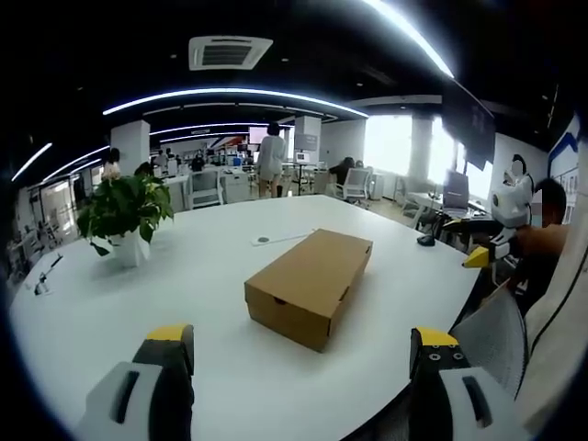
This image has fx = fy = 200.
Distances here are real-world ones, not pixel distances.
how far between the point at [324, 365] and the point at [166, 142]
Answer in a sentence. The actual distance between the point at [324, 365] and the point at [166, 142] is close to 706.1 cm.
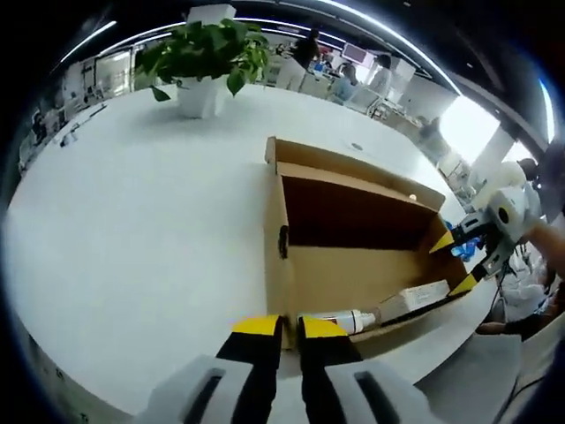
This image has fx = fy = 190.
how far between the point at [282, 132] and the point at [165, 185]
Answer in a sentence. The actual distance between the point at [282, 132] and the point at [165, 185] is close to 31.8 cm.
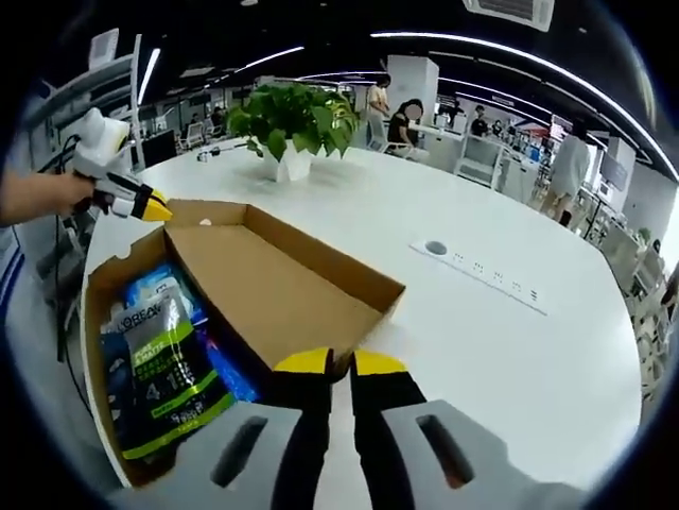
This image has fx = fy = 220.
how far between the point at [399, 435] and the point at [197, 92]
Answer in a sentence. The actual distance between the point at [399, 435] and the point at [197, 92] is close to 703.6 cm.
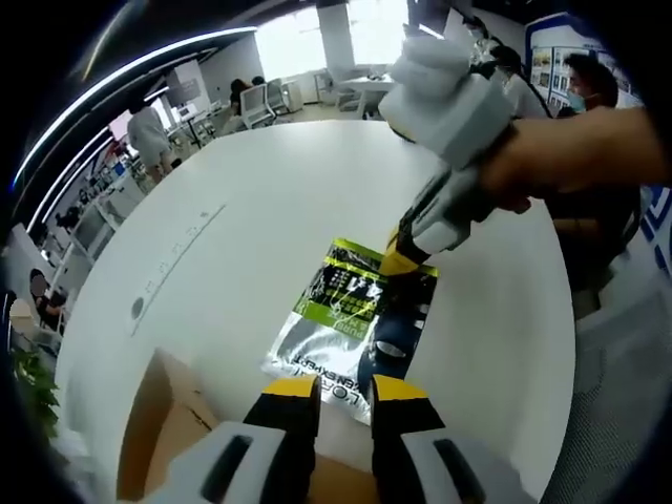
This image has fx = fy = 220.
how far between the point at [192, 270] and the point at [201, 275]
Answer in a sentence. The actual distance between the point at [192, 270] and the point at [201, 275] is close to 2.6 cm.
